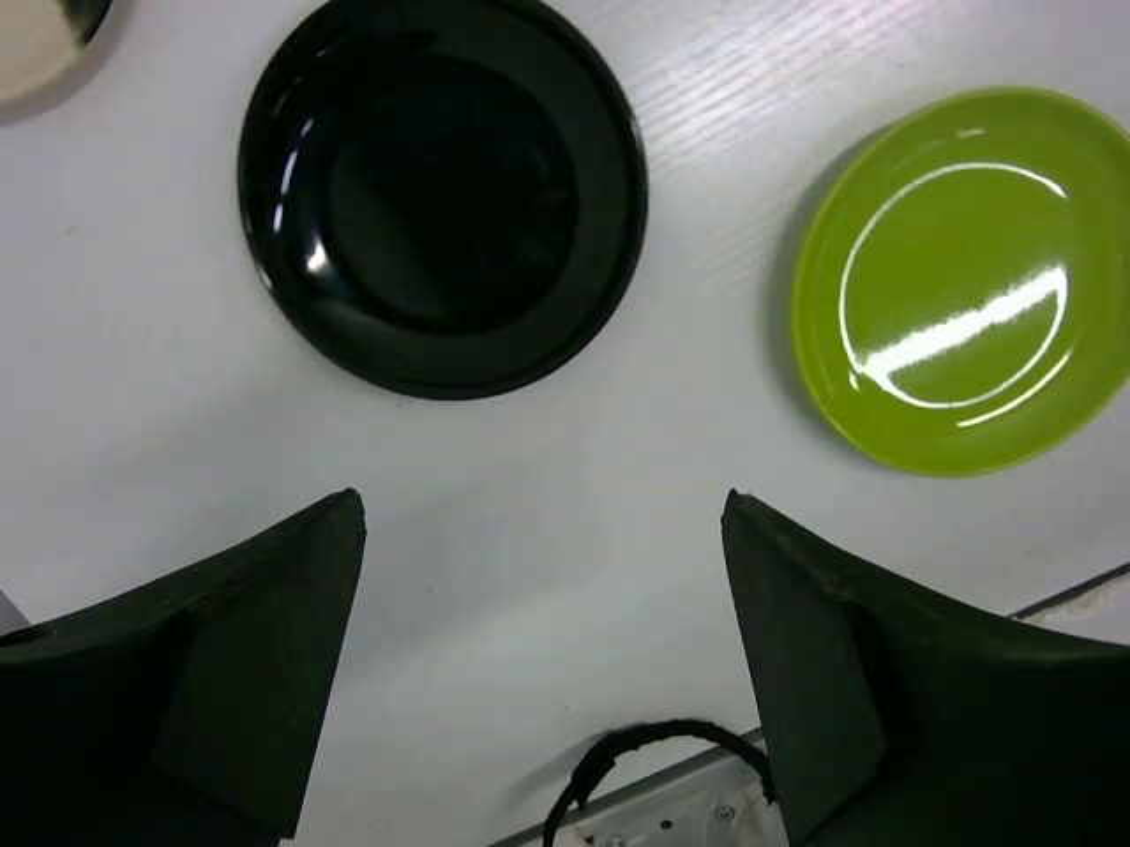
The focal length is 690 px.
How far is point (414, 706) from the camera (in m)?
0.334
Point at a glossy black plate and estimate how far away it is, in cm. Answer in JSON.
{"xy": [445, 177], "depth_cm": 26.2}
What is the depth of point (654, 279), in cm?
28.0
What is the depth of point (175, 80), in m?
0.255
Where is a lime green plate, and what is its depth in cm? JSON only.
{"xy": [963, 283], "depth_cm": 27.8}
